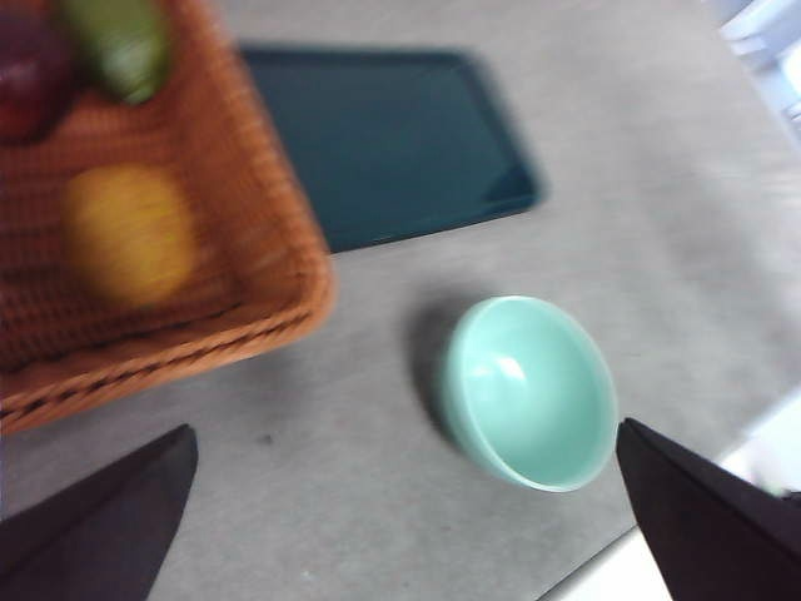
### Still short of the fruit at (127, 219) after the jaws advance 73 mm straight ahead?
yes

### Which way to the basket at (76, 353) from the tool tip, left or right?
left

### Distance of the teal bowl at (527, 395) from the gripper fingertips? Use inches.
11.4 in

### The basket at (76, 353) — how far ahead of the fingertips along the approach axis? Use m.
0.142 m

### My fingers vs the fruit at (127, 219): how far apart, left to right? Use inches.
5.1 in left

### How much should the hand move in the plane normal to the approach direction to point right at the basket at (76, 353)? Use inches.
6.3 in left; 1.9 in down

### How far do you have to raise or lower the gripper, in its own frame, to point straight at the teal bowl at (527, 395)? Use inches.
5.2 in down

